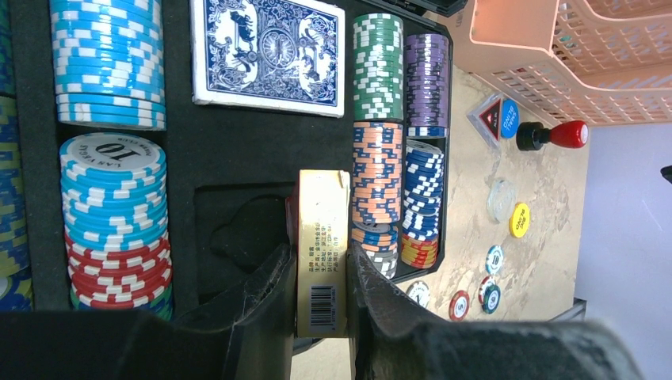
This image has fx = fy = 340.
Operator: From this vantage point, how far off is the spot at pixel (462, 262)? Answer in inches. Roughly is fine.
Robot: 16
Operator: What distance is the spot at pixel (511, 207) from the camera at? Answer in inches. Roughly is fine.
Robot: 18
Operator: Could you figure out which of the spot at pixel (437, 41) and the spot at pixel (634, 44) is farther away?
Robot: spot at pixel (634, 44)
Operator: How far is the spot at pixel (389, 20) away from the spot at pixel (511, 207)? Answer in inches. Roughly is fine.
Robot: 14
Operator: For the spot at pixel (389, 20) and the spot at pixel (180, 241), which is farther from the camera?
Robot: spot at pixel (389, 20)
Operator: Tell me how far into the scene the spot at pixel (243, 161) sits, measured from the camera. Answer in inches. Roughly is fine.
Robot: 7
